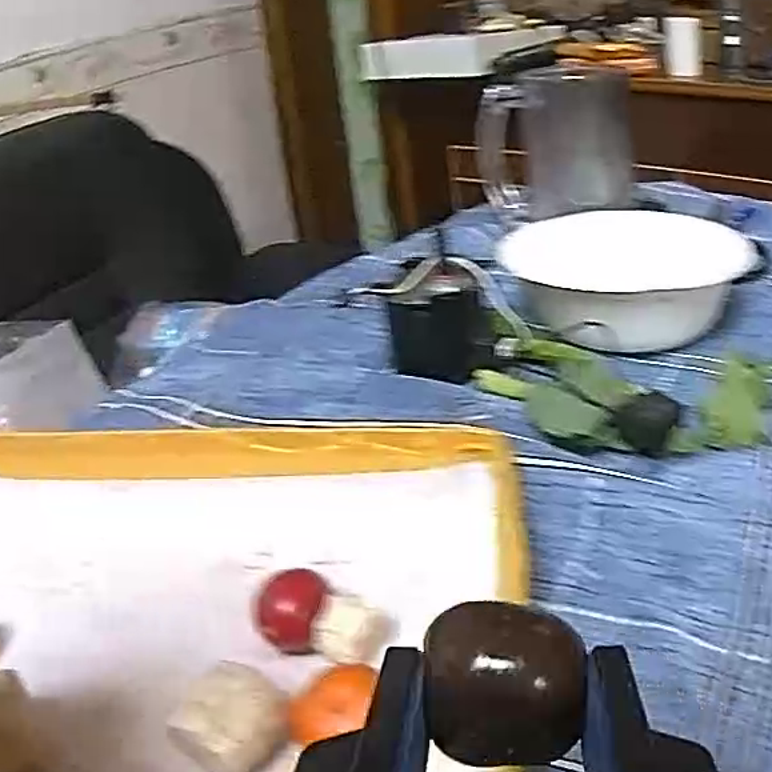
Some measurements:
Input: Going by the picture, should the dark brown round fruit @ (x=504, y=668) be shifted left or right to make it less off-centre?
A) right
B) left
Output: B
Input: For someone facing the lens head-on, which arm, right or left, would have to reach across their body to touch the dark brown round fruit @ (x=504, y=668)?
A) right
B) left
Output: A
